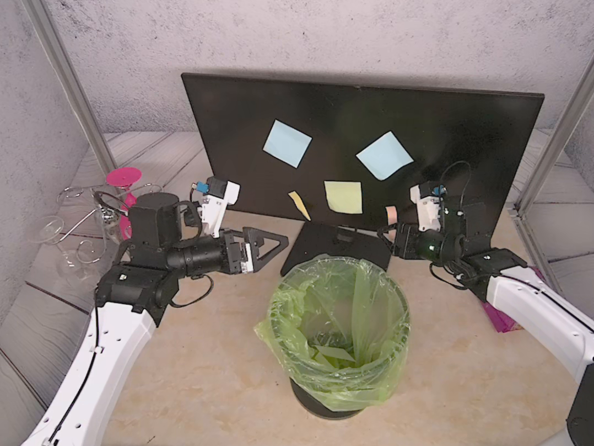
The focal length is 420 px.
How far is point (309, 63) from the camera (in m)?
0.947
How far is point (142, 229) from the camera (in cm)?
53.4
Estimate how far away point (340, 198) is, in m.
0.885
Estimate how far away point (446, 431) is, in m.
0.829
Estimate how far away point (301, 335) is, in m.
0.714
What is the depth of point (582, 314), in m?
0.515
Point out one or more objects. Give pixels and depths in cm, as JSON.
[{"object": "small yellow folded sticky note", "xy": [296, 198], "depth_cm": 92.0}, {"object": "green plastic bin liner", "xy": [339, 327], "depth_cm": 87.5}, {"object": "clear wine glass", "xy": [87, 251], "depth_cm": 77.9}, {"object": "black monitor stand base", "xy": [317, 239], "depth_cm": 114.1}, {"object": "black mesh trash bin", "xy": [327, 414], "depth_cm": 85.0}]
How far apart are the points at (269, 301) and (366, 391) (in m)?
0.217
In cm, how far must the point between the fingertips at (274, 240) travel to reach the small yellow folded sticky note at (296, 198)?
25.0
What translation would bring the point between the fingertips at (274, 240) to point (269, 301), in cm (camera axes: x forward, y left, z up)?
3.2, 1.2, -10.5
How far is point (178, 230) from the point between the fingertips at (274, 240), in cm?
16.9
